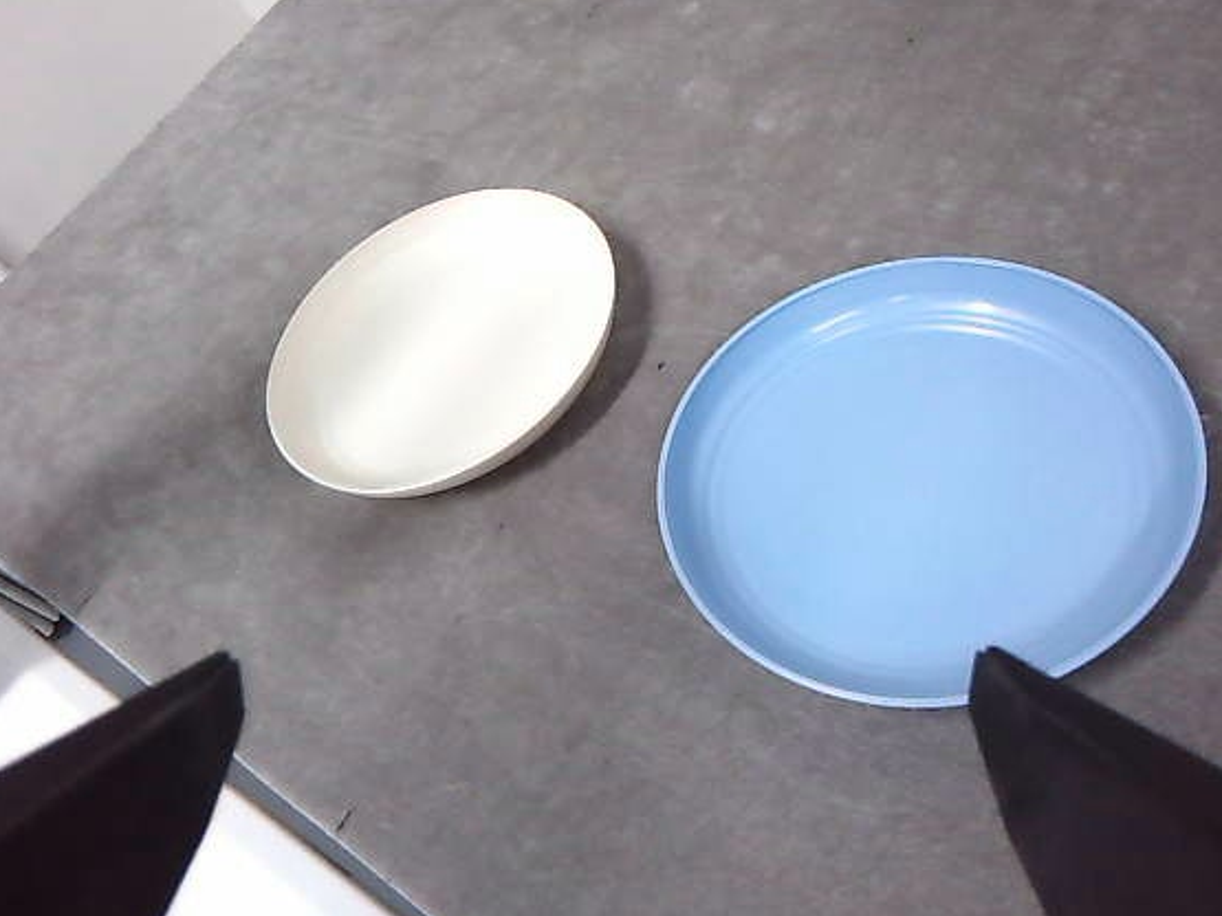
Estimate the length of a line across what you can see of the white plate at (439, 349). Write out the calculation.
Actual size ≈ 19.4 cm
Edge pixels: (311, 476), (577, 210)
Apparent size = √((577 − 311)² + (476 − 210)²) = 376 px
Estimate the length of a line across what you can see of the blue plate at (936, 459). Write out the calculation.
Actual size ≈ 19.8 cm
Edge pixels: (671, 557), (1192, 403)
Apparent size = √((1192 − 671)² + (557 − 403)²) = 543 px
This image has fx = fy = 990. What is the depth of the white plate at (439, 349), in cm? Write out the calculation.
Depth = focal length × actual size ÷ apparent size = 990 × 19.4 ÷ 376 = 51.1 cm
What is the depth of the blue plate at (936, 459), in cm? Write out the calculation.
Depth = focal length × actual size ÷ apparent size = 990 × 19.8 ÷ 543 = 36.1 cm
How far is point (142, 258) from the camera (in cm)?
69.4
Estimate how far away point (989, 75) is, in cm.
50.7
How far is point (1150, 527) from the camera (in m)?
0.351
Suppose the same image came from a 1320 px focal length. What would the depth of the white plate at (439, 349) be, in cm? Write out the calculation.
Depth = focal length × actual size ÷ apparent size = 1320 × 19.4 ÷ 376 = 68.1 cm
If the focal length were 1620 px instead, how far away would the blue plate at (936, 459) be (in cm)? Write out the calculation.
Depth = focal length × actual size ÷ apparent size = 1620 × 19.8 ÷ 543 = 59.1 cm
